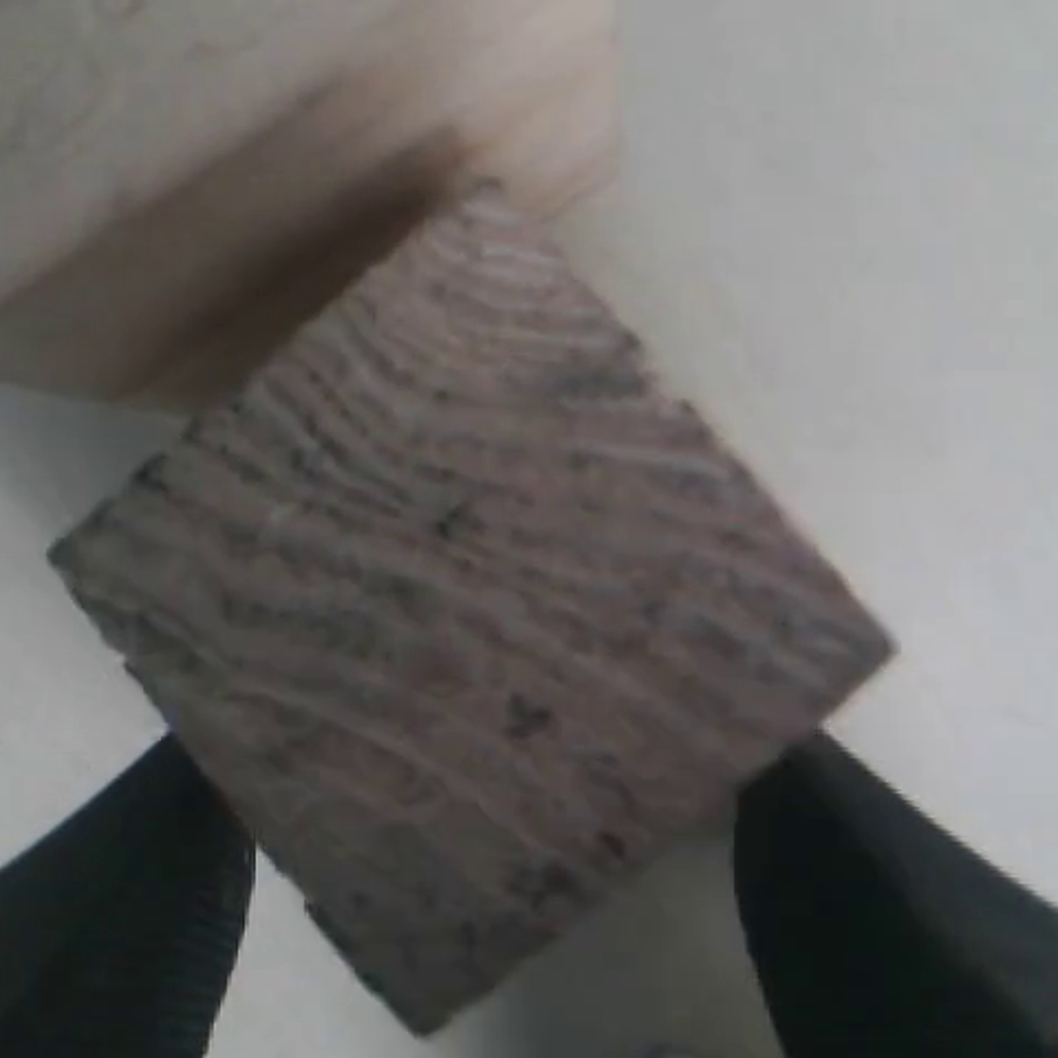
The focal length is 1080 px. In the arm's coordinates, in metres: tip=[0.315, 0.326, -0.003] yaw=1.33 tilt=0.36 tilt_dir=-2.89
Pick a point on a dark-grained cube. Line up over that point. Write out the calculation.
Dark-grained cube: at (477, 640)
Spot straight below the gripper: (487, 776)
Offset right in the picture ≈ 0.004 m
Offset up in the picture ≈ 0.021 m
Picture right, in the arm's axes = (cos(yaw), sin(yaw)) = (cos(1.33), sin(1.33)) = (0.238, 0.971)
Picture up, in the arm's axes = (-sin(yaw), cos(yaw)) = (-0.971, 0.238)
Move = offset right * picture right + offset up * picture up = 0.004 * (0.238, 0.971) + 0.021 * (-0.971, 0.238) = (-0.019, 0.009) m
Goal = tip + move = (0.315, 0.326) + (-0.019, 0.009) = (0.296, 0.335) m
Distance to move = sqrt((-0.019)^2 + 0.009^2) = 0.021 m
Lined up before the move (within 0.02 m)? 0.021 >= 0.02, so no
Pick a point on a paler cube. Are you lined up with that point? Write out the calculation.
Paler cube: at (168, 155)
Spot straight below the gripper: (487, 776)
Offset right in the picture ≈ -0.017 m
Offset up in the picture ≈ 0.057 m
Picture right, in the arm's axes = (cos(yaw), sin(yaw)) = (cos(1.33), sin(1.33)) = (0.238, 0.971)
Picture up, in the arm's axes = (-sin(yaw), cos(yaw)) = (-0.971, 0.238)
Move = offset right * picture right + offset up * picture up = -0.017 * (0.238, 0.971) + 0.057 * (-0.971, 0.238) = (-0.059, -0.003) m
Goal = tip + move = (0.315, 0.326) + (-0.059, -0.003) = (0.256, 0.323) m
Distance to move = sqrt((-0.059)^2 + (-0.003)^2) = 0.059 m
Lined up (within 0.02 m)? 0.059 >= 0.02, so no
